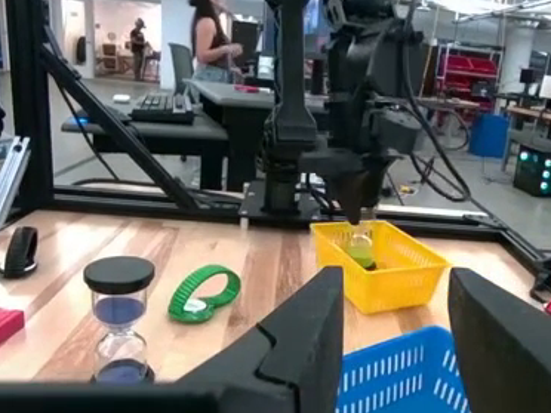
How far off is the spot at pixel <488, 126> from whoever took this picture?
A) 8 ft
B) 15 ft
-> B)
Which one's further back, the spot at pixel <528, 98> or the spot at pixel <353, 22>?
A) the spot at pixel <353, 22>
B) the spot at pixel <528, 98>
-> B)
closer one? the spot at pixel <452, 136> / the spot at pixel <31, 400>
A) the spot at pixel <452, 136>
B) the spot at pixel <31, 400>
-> B)
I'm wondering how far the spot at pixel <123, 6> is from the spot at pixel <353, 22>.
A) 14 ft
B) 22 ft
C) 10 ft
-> A)
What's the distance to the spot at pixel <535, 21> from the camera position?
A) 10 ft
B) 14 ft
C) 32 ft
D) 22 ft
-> B)
